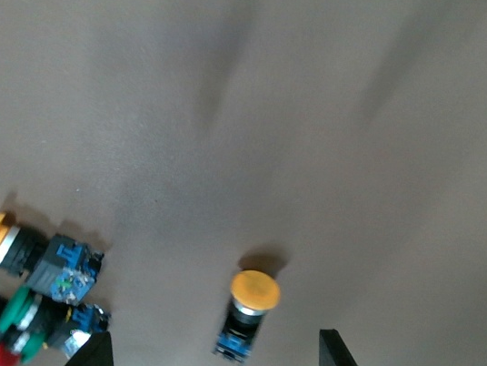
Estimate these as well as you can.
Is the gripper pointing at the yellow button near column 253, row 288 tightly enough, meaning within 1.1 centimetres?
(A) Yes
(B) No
B
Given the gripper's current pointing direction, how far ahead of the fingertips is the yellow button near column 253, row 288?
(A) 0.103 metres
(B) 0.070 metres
A
